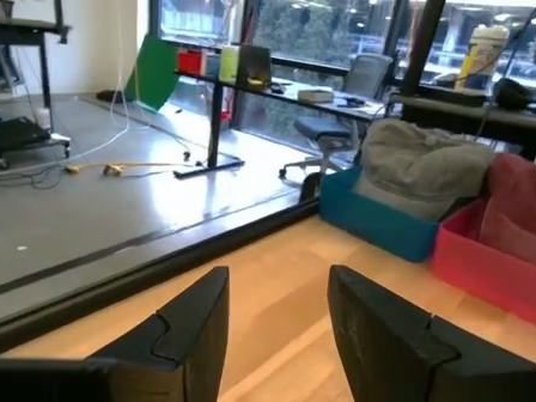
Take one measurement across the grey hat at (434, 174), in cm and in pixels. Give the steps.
Real size: about 17.7 cm
Edges: (362, 154), (480, 188)
Size in the image = sqrt((480 - 362)^2 + (188 - 154)^2) = 123 px
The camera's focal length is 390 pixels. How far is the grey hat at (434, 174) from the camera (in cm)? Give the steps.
Depth = focal length * real size / size in the image = 390 * 17.7 / 123 = 56.1 cm
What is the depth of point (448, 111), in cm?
100.5
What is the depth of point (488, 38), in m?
1.26
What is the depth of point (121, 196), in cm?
257.8
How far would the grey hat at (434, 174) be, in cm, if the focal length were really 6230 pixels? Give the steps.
Depth = focal length * real size / size in the image = 6230 * 17.7 / 123 = 896.5 cm
